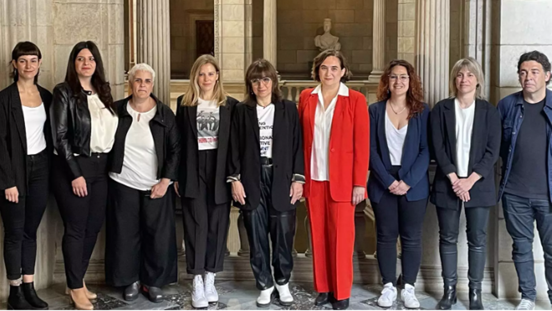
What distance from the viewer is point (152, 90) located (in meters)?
6.09

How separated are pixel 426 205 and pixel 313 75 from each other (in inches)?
45.3

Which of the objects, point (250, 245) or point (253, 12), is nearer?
point (250, 245)

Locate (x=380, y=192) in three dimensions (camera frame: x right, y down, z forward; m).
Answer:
(0.70, 0.25, 5.50)

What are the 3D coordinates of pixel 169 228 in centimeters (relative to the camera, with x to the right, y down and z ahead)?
(-74, 51, 570)

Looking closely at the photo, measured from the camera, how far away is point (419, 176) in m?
5.40

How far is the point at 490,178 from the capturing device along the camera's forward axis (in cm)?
543

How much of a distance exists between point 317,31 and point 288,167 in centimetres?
1232

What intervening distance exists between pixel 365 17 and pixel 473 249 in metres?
12.3

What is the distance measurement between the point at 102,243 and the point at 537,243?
3.14 meters

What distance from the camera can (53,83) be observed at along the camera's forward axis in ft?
19.7

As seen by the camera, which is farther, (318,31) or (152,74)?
(318,31)

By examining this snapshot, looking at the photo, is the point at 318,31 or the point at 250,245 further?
the point at 318,31

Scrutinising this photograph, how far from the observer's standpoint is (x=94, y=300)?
574 cm

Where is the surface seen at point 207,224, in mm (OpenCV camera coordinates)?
(-464, 462, 5559)

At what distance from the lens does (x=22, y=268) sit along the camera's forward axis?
5.47 meters

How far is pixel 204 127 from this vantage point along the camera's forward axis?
5453mm

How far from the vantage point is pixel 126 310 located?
18.2ft

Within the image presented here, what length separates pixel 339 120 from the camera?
5.37 meters

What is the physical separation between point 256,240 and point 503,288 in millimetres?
1824

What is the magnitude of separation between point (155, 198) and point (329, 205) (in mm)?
1179
